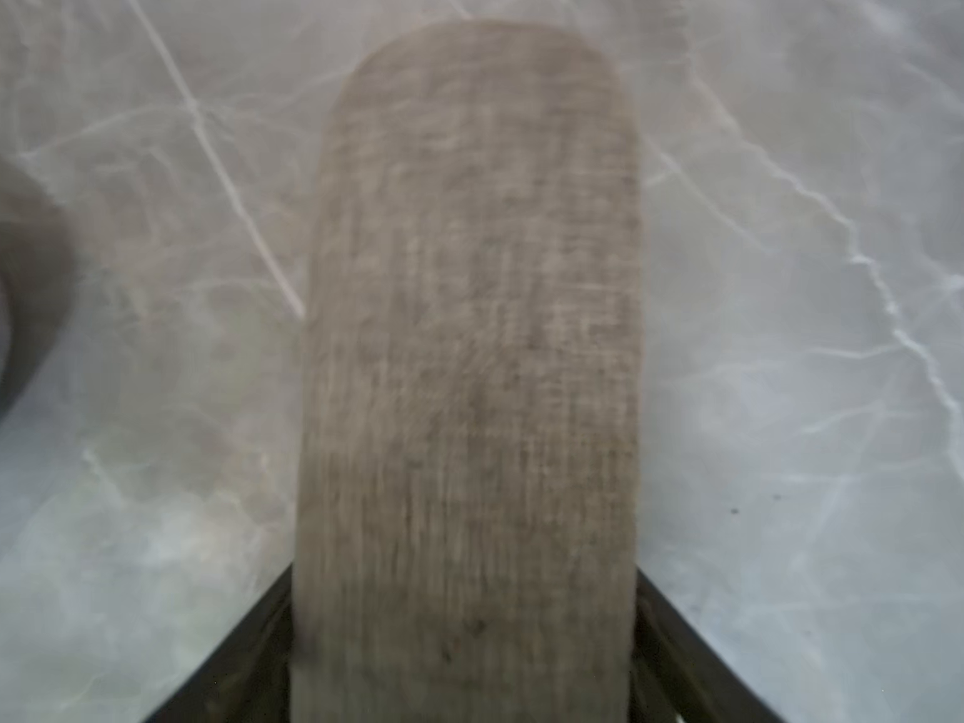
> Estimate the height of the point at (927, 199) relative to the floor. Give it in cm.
0.0
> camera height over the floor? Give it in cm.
10.2
